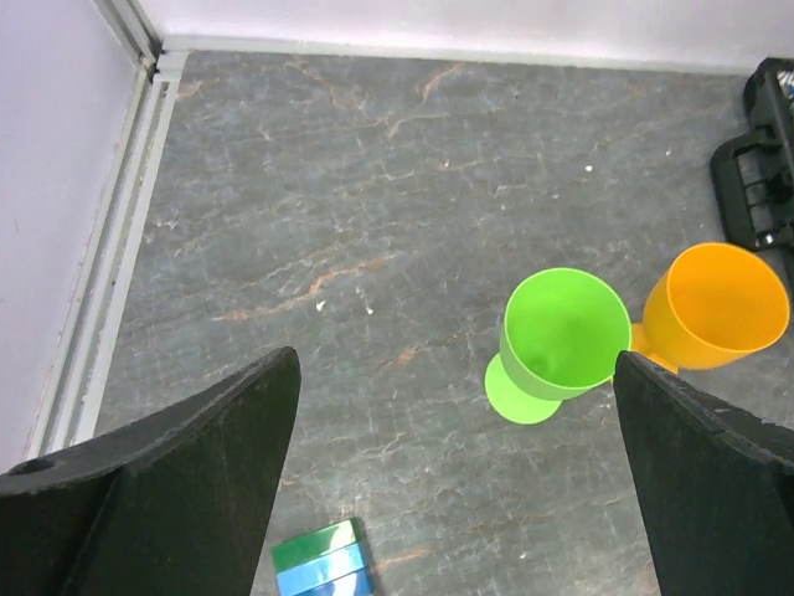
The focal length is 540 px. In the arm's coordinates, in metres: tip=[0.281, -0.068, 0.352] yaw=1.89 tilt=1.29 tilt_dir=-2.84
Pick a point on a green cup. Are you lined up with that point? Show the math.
Green cup: at (565, 323)
Spot straight below the gripper: (440, 479)
Offset right in the image ≈ 0.094 m
Offset up in the image ≈ 0.105 m
Image right, in the arm's axes = (cos(yaw), sin(yaw)) = (cos(1.89), sin(1.89)) = (-0.314, 0.949)
Image up, in the arm's axes = (-sin(yaw), cos(yaw)) = (-0.949, -0.314)
Move = offset right × image right + offset up × image up = 0.094 × (-0.314, 0.949) + 0.105 × (-0.949, -0.314) = (-0.129, 0.056) m
Target = tip + move = (0.281, -0.068) + (-0.129, 0.056) = (0.152, -0.012) m
Length of the move = √((-0.129)² + 0.056²) = 0.141 m
Lined up (within 0.02 m)? 0.141 ≥ 0.02, so no
